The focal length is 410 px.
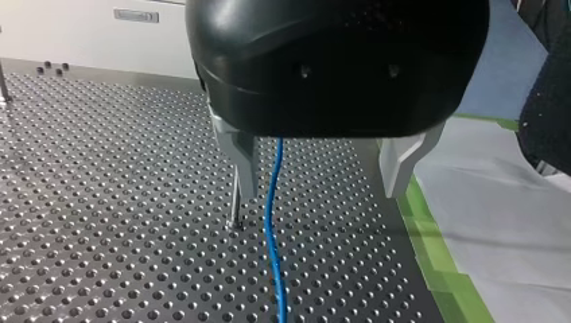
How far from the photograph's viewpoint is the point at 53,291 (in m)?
0.340

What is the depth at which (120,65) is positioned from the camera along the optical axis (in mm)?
1169

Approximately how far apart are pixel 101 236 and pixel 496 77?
91.0 cm

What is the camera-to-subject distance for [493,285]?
0.423 meters

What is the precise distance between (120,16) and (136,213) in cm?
87.5

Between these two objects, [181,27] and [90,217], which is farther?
[181,27]

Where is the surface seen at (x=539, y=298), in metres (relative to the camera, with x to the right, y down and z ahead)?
(0.254, 0.127, 0.419)

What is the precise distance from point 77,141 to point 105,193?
122 millimetres

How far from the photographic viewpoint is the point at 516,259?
470 mm

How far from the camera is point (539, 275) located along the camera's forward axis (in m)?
0.452

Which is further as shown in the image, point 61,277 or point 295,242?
point 295,242

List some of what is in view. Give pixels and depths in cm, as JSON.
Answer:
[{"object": "table", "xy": [101, 202], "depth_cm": 44.2}]

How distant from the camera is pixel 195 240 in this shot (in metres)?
0.411

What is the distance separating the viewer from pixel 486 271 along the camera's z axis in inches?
17.37

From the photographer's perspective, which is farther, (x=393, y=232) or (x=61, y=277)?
(x=393, y=232)

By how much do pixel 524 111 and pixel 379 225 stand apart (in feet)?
1.542

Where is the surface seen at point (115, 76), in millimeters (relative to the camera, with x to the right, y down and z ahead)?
(-305, -172, 717)

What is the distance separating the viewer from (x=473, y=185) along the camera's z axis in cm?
59.8
